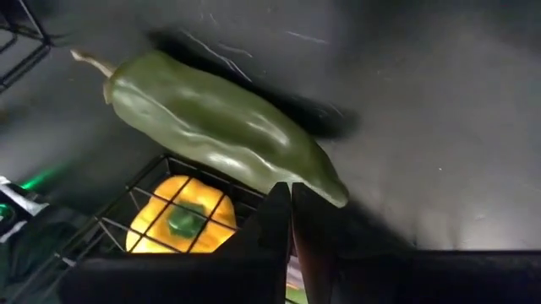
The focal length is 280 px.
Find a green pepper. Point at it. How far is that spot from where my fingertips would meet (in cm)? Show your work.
Where the fingertips would meet: pixel (296, 196), depth ~ 10.9 cm
Green pepper: pixel (205, 118), depth ~ 12.7 cm
Ahead = object depth - fingertip depth = 12.7 - 10.9 = 1.8 cm
Right of the fingertips ~ -4.0 cm
Down from the fingertips ~ -3.3 cm
Straight-line distance = sqrt(ahead**2 + right**2 + down**2) = sqrt(1.8**2 + (-4.0)**2 + (-3.3)**2) = 5.5 cm
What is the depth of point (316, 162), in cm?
12.9
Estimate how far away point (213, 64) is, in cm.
14.3
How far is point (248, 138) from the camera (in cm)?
13.0
